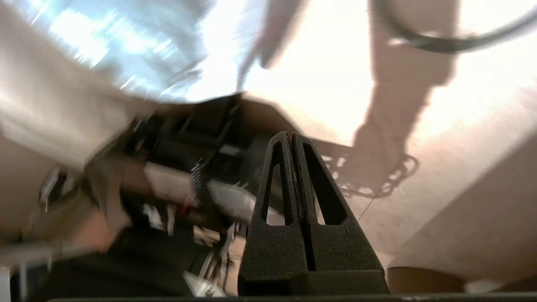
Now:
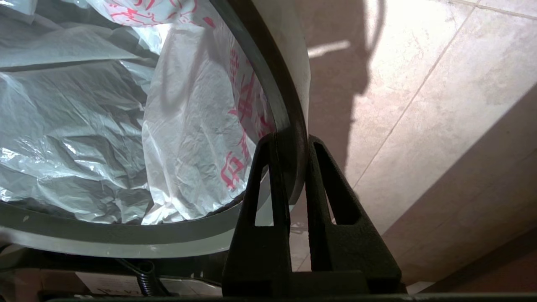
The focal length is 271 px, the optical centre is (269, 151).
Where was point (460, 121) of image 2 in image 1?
out of view
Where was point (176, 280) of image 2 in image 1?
[221, 188]
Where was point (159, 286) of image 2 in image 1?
[206, 191]
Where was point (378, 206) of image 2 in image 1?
[437, 173]
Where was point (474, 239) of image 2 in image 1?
out of view
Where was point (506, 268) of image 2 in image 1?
out of view
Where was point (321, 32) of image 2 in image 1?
out of view
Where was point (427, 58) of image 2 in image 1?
out of view
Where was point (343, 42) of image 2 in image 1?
out of view
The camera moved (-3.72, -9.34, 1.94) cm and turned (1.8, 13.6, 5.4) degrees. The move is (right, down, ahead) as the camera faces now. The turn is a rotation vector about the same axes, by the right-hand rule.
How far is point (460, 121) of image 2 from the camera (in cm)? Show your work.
Same point in image 1: out of view, so can't triangulate
Depth ~ 48.3 cm
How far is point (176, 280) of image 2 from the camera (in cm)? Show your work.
Same point in image 1: (221, 188)
Lens distortion: small
Without the rotation = (221, 188) rotated by (-1.8, -13.6, -5.4) degrees = (155, 208)
Parallax in y = 208 - 280 = -72 px
Pixels from centre = 208 - 151 = 57 px
Depth = (focal length * move down - pixels from centre * move ahead) / parallax = (271 * (-9.34) - 57 * 1.94) / (-72) = (-2531.14 - 110.58) / (-72) = -2641.72 / (-72) = 36.7 cm
